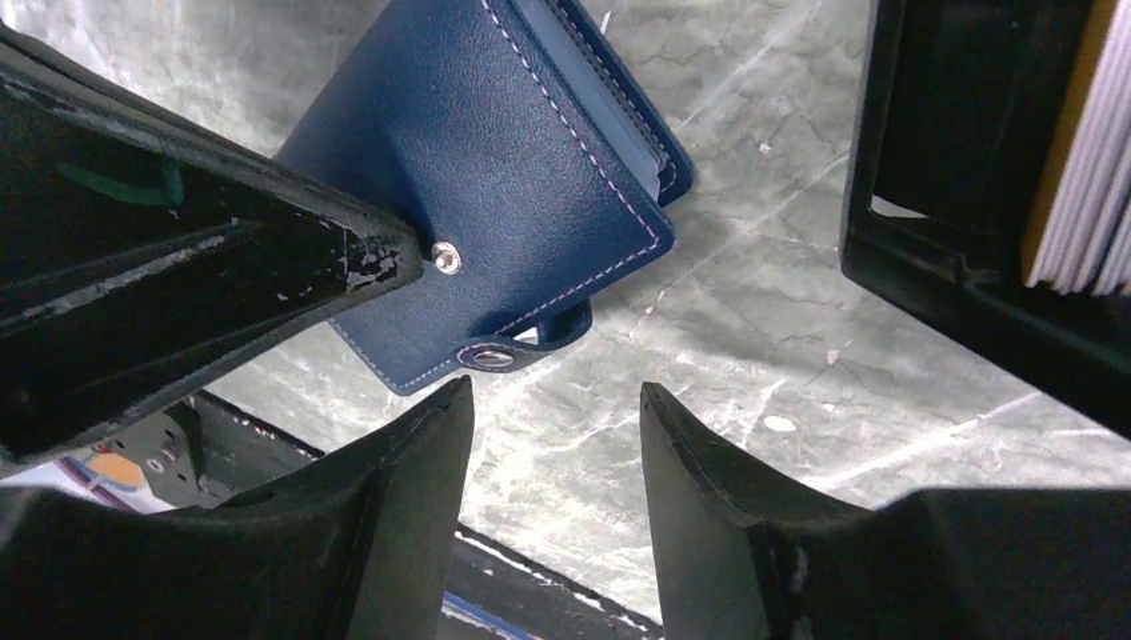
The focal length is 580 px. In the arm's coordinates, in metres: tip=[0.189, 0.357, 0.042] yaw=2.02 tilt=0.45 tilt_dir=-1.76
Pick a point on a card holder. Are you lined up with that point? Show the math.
Card holder: pixel (484, 126)
Going straight down, the gripper lands at: (593, 326)
Gap right in the picture ≈ -0.013 m
Gap up in the picture ≈ 0.066 m
Picture right, in the arm's axes = (cos(yaw), sin(yaw)) = (cos(2.02), sin(2.02)) = (-0.434, 0.901)
Picture up, in the arm's axes = (-sin(yaw), cos(yaw)) = (-0.901, -0.434)
Move = gap right * picture right + gap up * picture up = -0.013 * (-0.434, 0.901) + 0.066 * (-0.901, -0.434) = (-0.054, -0.040) m
Goal = tip + move = (0.189, 0.357) + (-0.054, -0.040) = (0.135, 0.317) m
Distance to move = sqrt((-0.054)^2 + (-0.040)^2) = 0.067 m
Lined up (within 0.02 m)? 0.067 >= 0.02, so no
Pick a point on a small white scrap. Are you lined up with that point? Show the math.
Small white scrap: pixel (775, 423)
Going straight down, the gripper lands at: (593, 326)
Gap right in the picture ≈ 0.056 m
Gap up in the picture ≈ -0.022 m
Picture right, in the arm's axes = (cos(yaw), sin(yaw)) = (cos(2.02), sin(2.02)) = (-0.434, 0.901)
Picture up, in the arm's axes = (-sin(yaw), cos(yaw)) = (-0.901, -0.434)
Move = gap right * picture right + gap up * picture up = 0.056 * (-0.434, 0.901) + (-0.022) * (-0.901, -0.434) = (-0.004, 0.060) m
Goal = tip + move = (0.189, 0.357) + (-0.004, 0.060) = (0.185, 0.417) m
Distance to move = sqrt((-0.004)^2 + 0.060^2) = 0.060 m
Lined up (within 0.02 m)? 0.060 >= 0.02, so no
